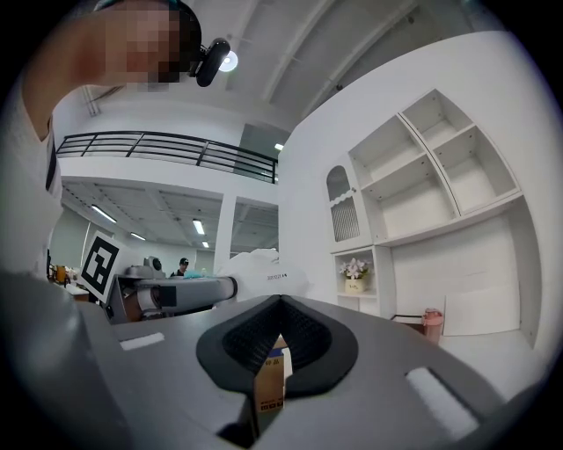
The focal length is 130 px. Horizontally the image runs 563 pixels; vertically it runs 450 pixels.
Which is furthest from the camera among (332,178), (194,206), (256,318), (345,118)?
(194,206)

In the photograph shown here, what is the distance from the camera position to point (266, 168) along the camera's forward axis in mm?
2875

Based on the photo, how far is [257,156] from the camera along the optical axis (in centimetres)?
284.4

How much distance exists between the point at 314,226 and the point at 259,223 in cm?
241.0

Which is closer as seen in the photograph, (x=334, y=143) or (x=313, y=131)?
(x=334, y=143)

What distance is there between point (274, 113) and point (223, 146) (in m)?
2.223

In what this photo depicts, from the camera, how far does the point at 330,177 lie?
937mm

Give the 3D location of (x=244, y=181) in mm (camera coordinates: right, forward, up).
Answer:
(-699, 2291, 793)

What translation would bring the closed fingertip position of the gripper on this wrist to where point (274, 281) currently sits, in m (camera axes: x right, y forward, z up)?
(-0.003, 0.049, -0.016)

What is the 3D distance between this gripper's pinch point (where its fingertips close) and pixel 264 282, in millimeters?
48

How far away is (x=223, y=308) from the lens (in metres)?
0.080

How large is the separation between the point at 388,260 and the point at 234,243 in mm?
5180

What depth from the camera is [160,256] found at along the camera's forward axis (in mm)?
4486

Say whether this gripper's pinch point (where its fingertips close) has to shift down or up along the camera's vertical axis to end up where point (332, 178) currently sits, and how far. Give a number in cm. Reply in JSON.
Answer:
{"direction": "up", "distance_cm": 39.6}

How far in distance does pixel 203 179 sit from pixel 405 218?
2.562 m

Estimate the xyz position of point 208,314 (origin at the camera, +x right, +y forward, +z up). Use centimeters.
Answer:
(-4.7, 6.9, -5.7)

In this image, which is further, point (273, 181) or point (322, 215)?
point (273, 181)

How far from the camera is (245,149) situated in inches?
107.90

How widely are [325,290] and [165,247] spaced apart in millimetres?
6595

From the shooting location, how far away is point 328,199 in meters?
0.923

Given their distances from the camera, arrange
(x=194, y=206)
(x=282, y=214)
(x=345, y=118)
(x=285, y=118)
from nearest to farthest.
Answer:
(x=345, y=118) → (x=282, y=214) → (x=194, y=206) → (x=285, y=118)

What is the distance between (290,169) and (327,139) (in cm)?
90.6

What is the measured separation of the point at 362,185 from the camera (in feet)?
2.401

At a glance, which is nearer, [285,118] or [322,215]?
[322,215]

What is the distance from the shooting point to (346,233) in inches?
29.43

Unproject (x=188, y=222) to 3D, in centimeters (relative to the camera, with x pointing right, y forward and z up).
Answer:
(-271.2, 337.8, 7.2)

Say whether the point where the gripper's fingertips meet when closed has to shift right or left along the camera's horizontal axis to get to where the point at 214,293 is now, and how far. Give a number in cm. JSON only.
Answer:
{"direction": "left", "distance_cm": 6.5}
